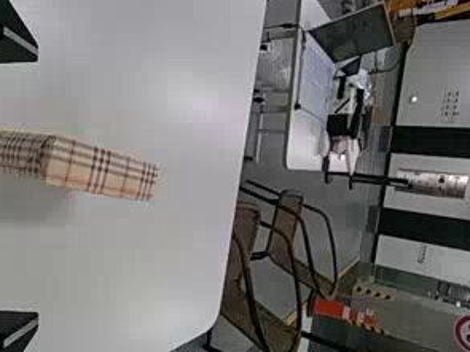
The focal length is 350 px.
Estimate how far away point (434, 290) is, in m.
8.891
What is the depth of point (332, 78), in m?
1.400
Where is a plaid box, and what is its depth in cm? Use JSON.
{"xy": [101, 171], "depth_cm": 24.4}
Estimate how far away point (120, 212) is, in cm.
40.7
